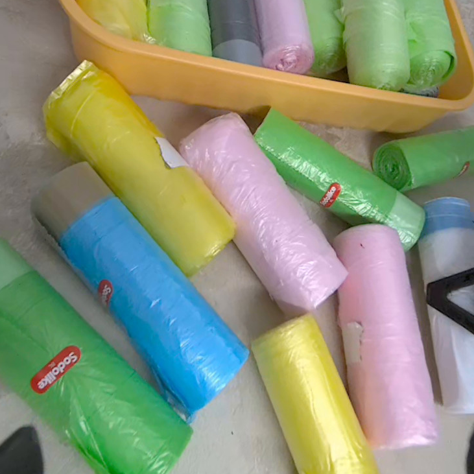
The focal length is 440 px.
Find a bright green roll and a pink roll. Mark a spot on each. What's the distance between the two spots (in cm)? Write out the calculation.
Bright green roll: pixel (414, 162), depth ≈ 35.6 cm
Pink roll: pixel (384, 354), depth ≈ 27.7 cm
Difference across the image ≈ 12.9 cm
Depth difference = 35.6 - 27.7 = 7.9 cm
Total distance = sqrt(difference across the image^2 + depth difference^2) = sqrt(12.9^2 + 7.9^2) = 15.1 cm
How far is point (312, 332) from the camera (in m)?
0.265
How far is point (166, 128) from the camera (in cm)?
32.9
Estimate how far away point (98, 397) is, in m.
0.208
